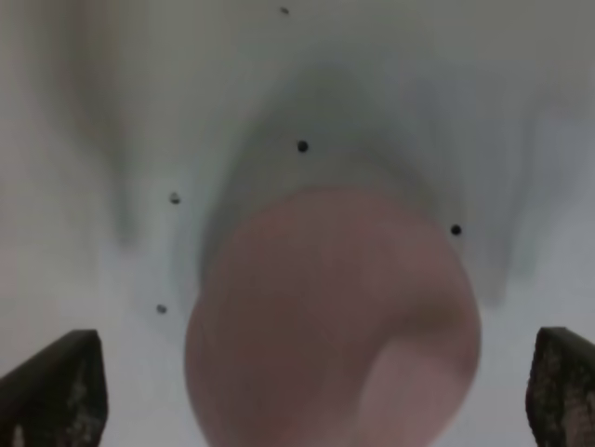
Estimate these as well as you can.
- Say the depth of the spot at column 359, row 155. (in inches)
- 5.4 in.
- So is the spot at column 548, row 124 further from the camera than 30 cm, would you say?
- No.
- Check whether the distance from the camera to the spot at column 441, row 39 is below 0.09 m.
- No.
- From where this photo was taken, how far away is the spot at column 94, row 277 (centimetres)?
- 15.2 cm.
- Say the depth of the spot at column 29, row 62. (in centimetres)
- 13.4 cm.
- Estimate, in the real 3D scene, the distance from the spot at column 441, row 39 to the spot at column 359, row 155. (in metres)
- 0.032 m.
